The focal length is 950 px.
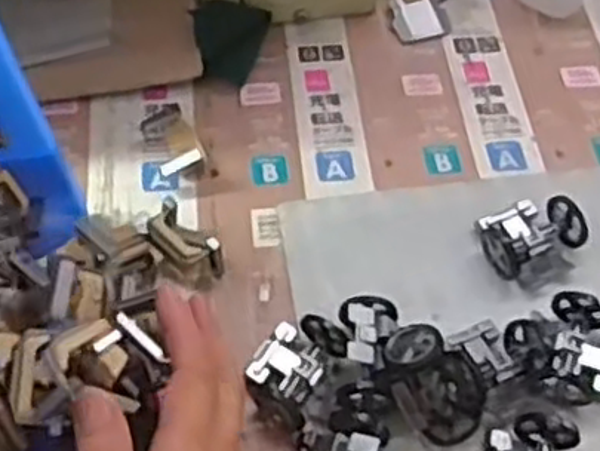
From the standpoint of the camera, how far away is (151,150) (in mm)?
519

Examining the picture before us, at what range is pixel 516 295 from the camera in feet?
1.583

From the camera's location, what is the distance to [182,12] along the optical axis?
0.549 meters

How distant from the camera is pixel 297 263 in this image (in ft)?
1.600

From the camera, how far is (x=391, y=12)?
58.2cm

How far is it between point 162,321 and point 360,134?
7.76 inches

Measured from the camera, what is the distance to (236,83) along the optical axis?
552 mm

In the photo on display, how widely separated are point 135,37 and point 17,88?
15.0 centimetres

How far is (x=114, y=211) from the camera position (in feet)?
1.643

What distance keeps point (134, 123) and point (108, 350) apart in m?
0.196

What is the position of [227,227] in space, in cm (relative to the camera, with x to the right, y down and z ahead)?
(-3.8, 0.1, 49.6)

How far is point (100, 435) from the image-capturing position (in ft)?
1.149

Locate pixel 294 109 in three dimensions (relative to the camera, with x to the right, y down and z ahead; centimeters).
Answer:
(-0.4, -6.7, 54.3)

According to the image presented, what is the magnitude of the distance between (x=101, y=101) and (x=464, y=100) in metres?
0.211

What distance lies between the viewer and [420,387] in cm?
42.6

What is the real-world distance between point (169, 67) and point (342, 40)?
0.357ft

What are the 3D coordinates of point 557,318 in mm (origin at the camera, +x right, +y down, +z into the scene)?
(124, 43, 471)

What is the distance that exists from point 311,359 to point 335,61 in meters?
0.196
